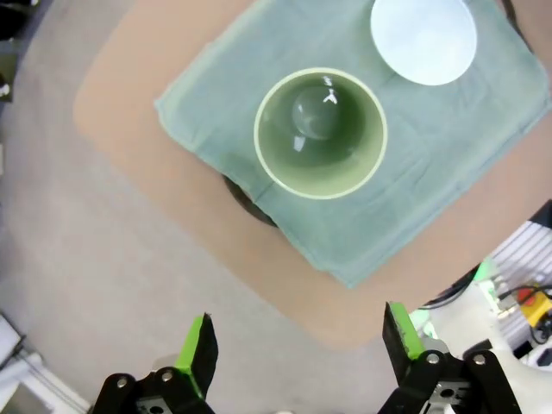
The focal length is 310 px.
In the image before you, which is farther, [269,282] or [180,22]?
[269,282]

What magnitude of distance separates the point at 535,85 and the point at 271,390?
178.3 cm

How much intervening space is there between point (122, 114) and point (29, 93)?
1.375 metres

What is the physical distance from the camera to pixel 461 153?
0.330m

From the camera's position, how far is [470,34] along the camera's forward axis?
0.823 ft

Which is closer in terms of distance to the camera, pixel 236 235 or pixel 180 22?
pixel 180 22

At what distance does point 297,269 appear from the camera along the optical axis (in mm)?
431

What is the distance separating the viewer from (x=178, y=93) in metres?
0.331

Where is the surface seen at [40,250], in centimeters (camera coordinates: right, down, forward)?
(-136.6, 14.9, 138.5)

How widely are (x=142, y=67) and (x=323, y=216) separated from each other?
0.964ft

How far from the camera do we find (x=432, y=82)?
0.282m

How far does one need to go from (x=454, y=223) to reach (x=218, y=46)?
1.227 ft

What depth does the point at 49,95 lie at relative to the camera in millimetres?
1093

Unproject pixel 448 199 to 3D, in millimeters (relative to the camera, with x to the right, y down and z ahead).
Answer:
(214, -31, 363)

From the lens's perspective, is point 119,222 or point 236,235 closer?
point 236,235

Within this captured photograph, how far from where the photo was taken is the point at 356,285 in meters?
0.430

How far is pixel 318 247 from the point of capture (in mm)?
401
